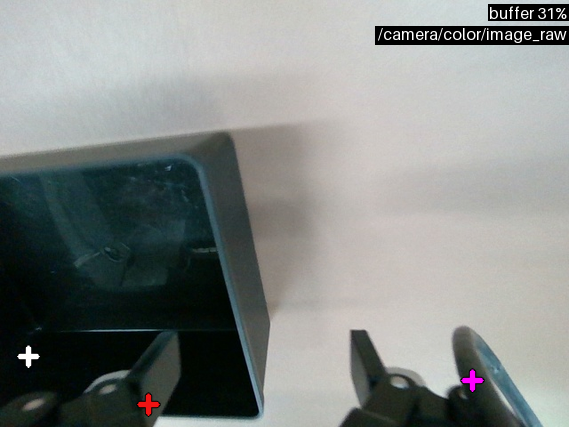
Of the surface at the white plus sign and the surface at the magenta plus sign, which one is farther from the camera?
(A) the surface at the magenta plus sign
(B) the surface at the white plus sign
(B)
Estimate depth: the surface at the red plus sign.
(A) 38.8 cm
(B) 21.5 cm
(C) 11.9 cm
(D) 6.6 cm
(C)
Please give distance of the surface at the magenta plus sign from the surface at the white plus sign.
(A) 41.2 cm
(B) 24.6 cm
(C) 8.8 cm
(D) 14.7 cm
(A)
